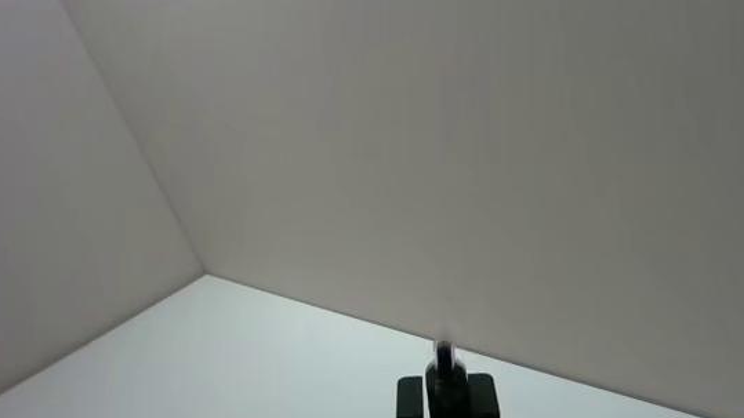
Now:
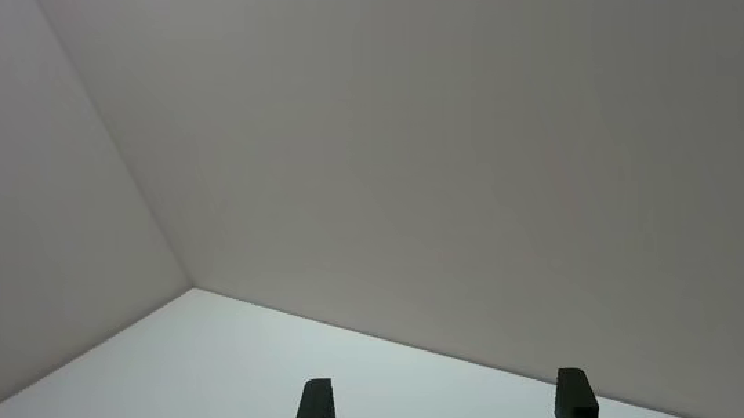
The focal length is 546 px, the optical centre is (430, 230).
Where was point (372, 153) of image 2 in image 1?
[383, 144]
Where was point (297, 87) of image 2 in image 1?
[309, 76]
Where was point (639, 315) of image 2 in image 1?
[651, 311]
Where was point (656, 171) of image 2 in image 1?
[671, 166]
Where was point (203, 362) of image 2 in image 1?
[215, 348]
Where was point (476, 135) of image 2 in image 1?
[489, 127]
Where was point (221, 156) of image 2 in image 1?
[233, 144]
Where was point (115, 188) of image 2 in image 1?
[129, 175]
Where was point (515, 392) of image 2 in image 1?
[524, 385]
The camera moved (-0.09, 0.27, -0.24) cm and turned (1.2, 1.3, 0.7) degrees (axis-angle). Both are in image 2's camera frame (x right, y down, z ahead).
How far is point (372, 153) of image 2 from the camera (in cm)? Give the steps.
Match in image 1: (383, 144)
Lens distortion: small
Without the rotation = (383, 144) rotated by (-1.2, -1.3, -0.7) degrees = (370, 156)
Disparity in y = 156 - 153 = 3 px, too small to triangulate
Depth ≈ 46.6 cm
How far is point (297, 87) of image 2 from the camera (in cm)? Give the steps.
Match in image 1: (309, 76)
Lens distortion: small
Without the rotation = (309, 76) rotated by (-1.2, -1.3, -0.7) degrees = (295, 89)
Disparity in x = 295 - 297 = -2 px, too small to triangulate
Depth ≈ 48.3 cm
